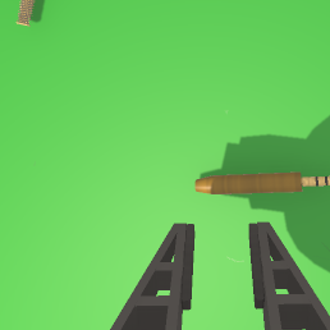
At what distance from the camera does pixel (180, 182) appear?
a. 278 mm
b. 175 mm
b
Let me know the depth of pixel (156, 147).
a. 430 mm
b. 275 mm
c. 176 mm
c
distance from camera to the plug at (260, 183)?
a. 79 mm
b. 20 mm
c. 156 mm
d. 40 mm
c
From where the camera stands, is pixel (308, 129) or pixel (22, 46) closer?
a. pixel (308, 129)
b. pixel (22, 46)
a
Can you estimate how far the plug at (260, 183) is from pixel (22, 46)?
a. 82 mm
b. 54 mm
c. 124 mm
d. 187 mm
c
